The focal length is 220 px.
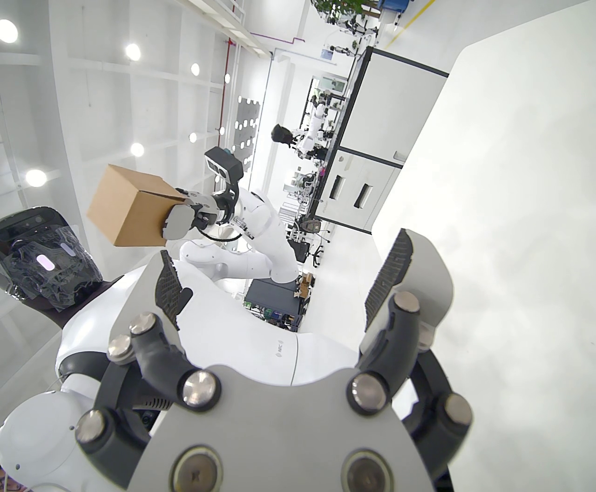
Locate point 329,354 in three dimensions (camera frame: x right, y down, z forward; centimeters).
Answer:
(9.7, 26.5, 48.7)

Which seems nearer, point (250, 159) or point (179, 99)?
point (179, 99)

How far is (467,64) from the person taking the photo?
0.496 meters

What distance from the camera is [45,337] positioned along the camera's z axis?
2.936 meters

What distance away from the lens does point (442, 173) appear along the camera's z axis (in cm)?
50.2

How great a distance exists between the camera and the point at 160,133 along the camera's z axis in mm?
4189

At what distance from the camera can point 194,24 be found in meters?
4.046

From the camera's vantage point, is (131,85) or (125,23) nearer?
(125,23)

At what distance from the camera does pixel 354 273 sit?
298.6cm

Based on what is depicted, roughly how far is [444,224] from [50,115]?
4.006 metres

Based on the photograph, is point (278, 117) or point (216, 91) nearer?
point (216, 91)

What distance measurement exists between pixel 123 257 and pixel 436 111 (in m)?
4.804

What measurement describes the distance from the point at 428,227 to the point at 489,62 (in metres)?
0.368

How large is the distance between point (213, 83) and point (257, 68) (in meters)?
1.638

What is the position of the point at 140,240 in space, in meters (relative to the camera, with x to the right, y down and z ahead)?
(-0.198, 0.007, 0.303)

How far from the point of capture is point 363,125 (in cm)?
94.2

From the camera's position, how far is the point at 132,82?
3.325 metres
